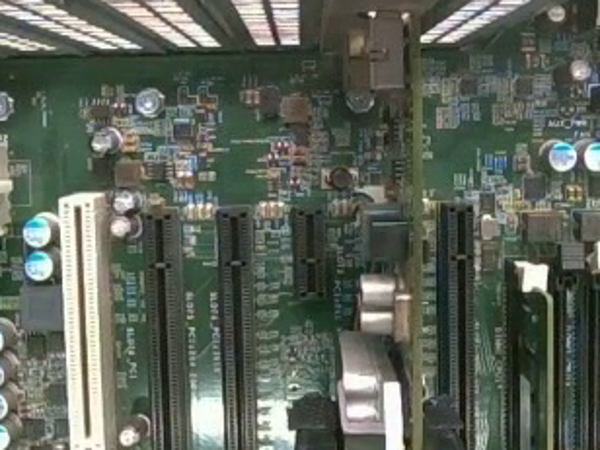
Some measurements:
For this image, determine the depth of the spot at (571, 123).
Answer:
214 mm
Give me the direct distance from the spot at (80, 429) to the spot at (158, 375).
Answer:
25 mm
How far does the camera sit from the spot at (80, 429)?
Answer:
213 mm
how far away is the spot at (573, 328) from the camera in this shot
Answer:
219 mm
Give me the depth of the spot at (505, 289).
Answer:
219 mm
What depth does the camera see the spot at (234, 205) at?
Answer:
215 mm
